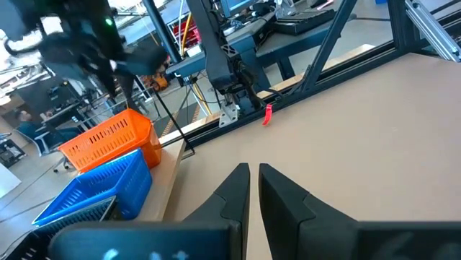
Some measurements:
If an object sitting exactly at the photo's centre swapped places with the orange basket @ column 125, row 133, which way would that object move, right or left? Left.
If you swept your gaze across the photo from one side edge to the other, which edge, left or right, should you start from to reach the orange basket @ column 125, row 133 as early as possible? Left.
